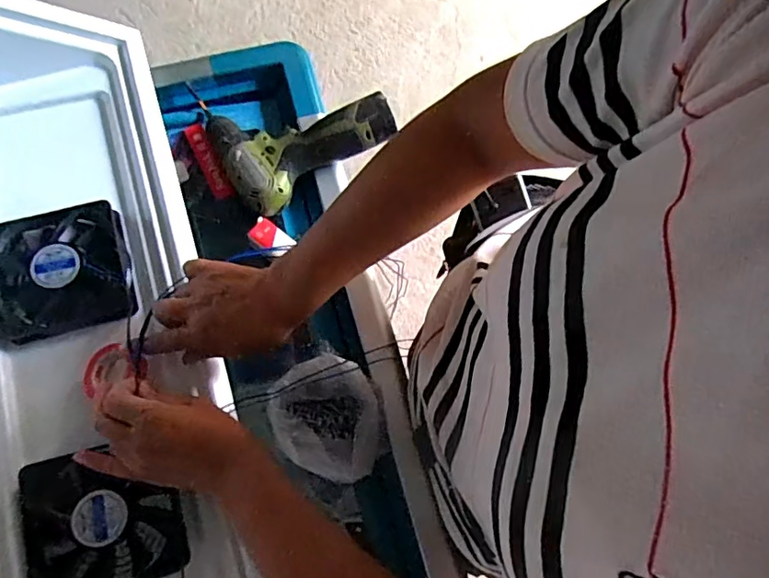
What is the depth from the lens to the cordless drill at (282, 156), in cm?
61.5
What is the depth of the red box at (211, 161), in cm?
63.2
